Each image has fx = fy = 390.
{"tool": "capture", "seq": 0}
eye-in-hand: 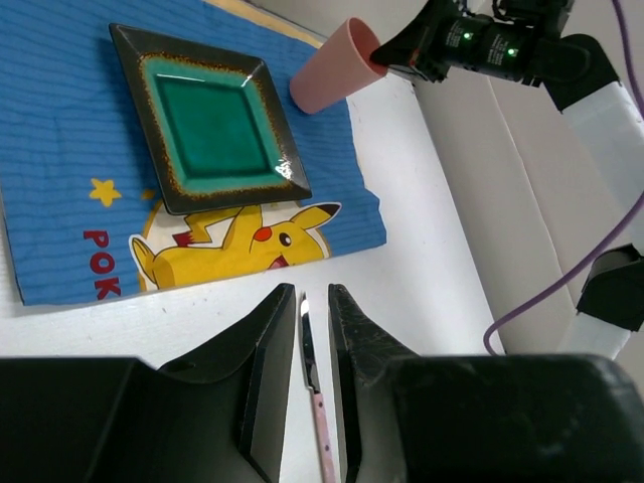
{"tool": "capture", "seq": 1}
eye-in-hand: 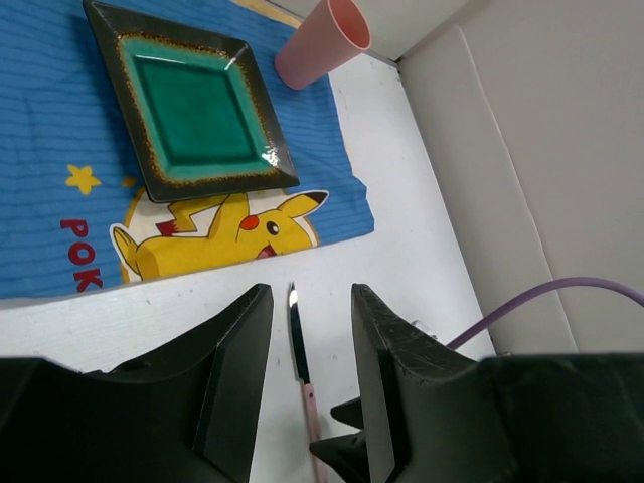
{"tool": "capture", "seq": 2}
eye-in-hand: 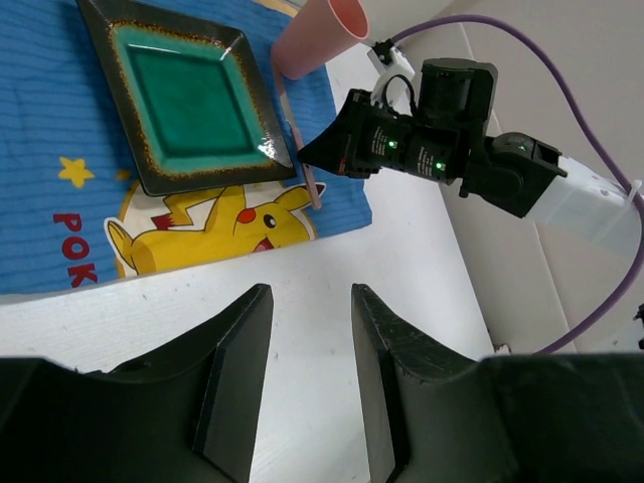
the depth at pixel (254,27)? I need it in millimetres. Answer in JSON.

{"estimate_mm": 547}

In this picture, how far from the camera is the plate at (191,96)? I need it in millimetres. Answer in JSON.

{"estimate_mm": 434}

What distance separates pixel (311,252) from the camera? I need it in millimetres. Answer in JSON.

{"estimate_mm": 518}

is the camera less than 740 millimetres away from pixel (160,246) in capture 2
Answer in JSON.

{"estimate": true}

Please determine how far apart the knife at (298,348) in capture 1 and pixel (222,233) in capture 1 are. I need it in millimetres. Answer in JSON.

{"estimate_mm": 156}

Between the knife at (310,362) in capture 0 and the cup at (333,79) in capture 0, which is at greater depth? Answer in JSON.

{"estimate": "cup"}

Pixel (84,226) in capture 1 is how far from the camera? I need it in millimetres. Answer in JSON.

{"estimate_mm": 327}

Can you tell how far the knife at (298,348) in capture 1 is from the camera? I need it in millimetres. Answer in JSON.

{"estimate_mm": 455}

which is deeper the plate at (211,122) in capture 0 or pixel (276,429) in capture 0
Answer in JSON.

{"estimate": "plate at (211,122) in capture 0"}

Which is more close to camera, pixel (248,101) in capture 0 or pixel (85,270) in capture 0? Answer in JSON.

{"estimate": "pixel (85,270) in capture 0"}

